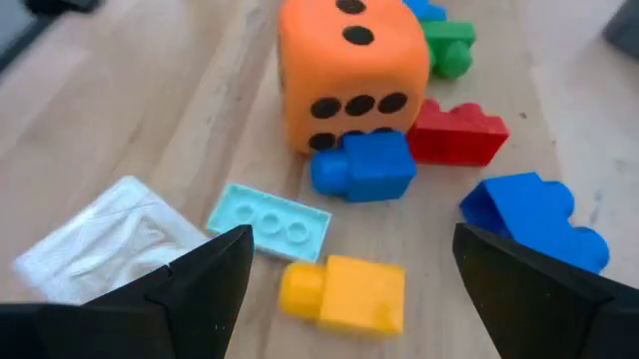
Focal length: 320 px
<question>Along the gripper frame's vertical axis, how far is the yellow block at 343,292 from where the gripper points? Reply in plain English.</question>
<answer>About 4.5 cm down.</answer>
<question>Which direction and how far sideways to align the fingertips with the pale blue plate at 270,224? Reply in plain English.</question>
<answer>I'd say 4.0 cm left.</answer>
<question>Would the gripper still be short of the yellow block at 343,292 after advancing 1 cm in the direction it points? Answer yes or no.</question>
<answer>Yes</answer>
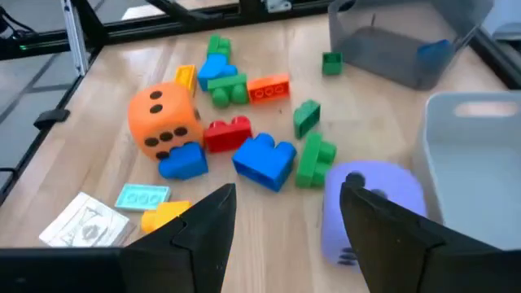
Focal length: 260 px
<question>Along the gripper frame's vertical axis, how far is the blue block at 434,50 from where the gripper points? Reply in plain English.</question>
<answer>About 5.5 cm up.</answer>
<question>Which direction and how far sideways to align the fingertips with the blue block at 434,50? Reply in plain English.</question>
<answer>I'd say 21.8 cm right.</answer>
<question>Would the gripper still be short of the blue block at 434,50 after advancing 10 cm in the direction it points? Answer yes or no.</question>
<answer>Yes</answer>
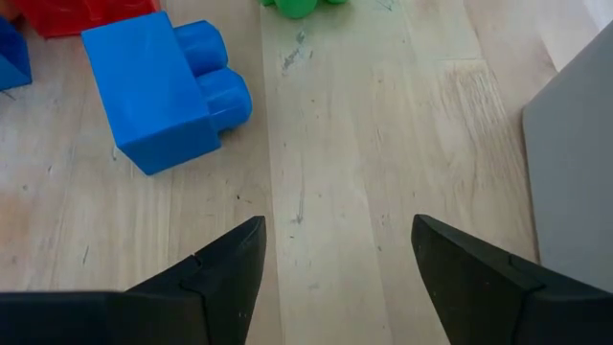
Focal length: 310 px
<question>Along the gripper frame's vertical axis, how far is the blue block at 169,91 from where the gripper points? Reply in plain English.</question>
<answer>About 4.2 cm up.</answer>
<question>Which direction and how far sideways to align the fingertips with the blue block at 169,91? Reply in plain English.</question>
<answer>I'd say 7.0 cm left.</answer>
<question>Would the gripper still be short of the blue block at 169,91 after advancing 8 cm in the direction it points? Answer yes or no.</question>
<answer>No</answer>
